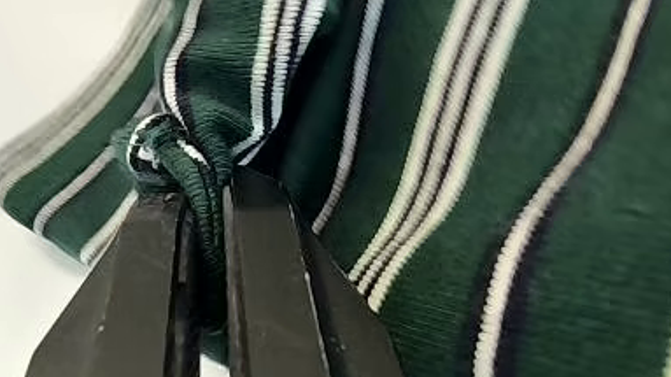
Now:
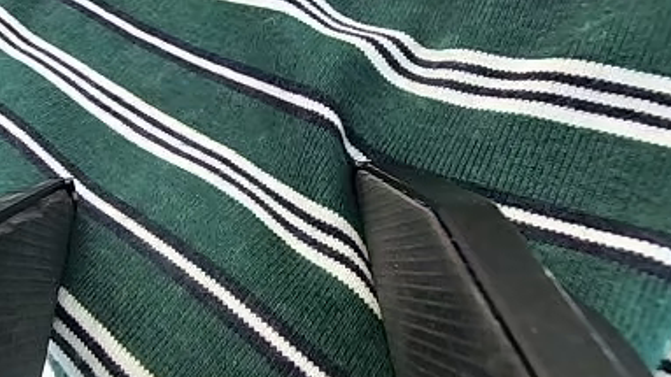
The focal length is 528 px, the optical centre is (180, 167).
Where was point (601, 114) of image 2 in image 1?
moved
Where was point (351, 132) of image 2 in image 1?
moved
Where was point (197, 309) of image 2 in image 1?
moved
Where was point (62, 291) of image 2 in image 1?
moved
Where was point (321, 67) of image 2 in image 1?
moved
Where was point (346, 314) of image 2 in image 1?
moved
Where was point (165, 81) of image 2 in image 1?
moved
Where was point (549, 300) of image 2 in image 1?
on the gripper
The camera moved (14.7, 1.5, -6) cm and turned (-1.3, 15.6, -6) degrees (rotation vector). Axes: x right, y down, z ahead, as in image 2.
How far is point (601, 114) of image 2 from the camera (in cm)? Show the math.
In image 1: it moved, so can't triangulate
Estimated depth ≈ 7.8 cm
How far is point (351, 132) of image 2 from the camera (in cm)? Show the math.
In image 1: it moved, so can't triangulate
Estimated depth ≈ 9.7 cm
